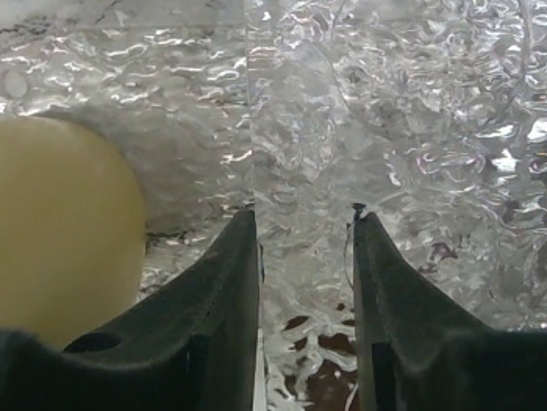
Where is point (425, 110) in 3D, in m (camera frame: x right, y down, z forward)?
(0.032, -0.020, 0.126)

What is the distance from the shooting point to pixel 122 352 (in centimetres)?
7.5

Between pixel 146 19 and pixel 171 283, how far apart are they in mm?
111

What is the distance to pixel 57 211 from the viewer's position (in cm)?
14.2

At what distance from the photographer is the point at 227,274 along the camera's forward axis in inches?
4.14

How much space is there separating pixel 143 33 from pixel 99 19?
0.54 inches

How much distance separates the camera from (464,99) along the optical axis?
12.4cm

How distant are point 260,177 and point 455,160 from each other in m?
0.04

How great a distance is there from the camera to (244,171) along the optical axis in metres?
0.20

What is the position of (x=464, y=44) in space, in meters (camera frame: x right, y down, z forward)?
(0.039, -0.033, 0.119)

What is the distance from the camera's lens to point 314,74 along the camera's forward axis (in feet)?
0.41

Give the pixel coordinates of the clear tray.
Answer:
(67, 82)

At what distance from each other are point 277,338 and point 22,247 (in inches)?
2.37

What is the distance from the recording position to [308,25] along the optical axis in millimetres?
120

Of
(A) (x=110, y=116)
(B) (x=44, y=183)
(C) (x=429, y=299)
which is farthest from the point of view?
(A) (x=110, y=116)

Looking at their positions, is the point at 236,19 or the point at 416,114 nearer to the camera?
the point at 416,114

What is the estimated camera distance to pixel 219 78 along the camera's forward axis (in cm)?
19.3

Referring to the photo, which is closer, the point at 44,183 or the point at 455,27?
the point at 455,27
